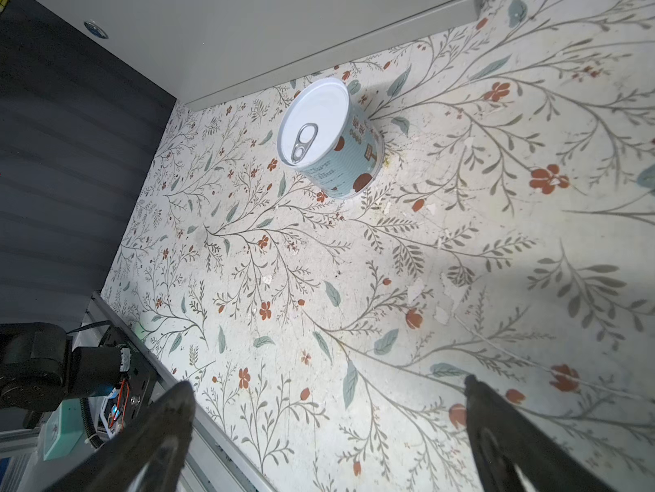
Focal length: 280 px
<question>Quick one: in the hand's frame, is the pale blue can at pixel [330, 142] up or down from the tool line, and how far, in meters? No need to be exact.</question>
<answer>Up: 0.06 meters.</answer>
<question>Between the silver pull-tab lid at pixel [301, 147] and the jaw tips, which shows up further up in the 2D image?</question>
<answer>The silver pull-tab lid at pixel [301, 147].</answer>
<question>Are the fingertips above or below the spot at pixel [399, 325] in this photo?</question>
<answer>Below.</answer>
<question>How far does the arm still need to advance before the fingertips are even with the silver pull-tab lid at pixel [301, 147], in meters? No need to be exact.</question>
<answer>0.17 meters.</answer>
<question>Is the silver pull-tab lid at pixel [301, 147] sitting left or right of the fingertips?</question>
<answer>Left.</answer>
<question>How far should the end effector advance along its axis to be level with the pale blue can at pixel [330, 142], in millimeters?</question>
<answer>151 millimeters.</answer>
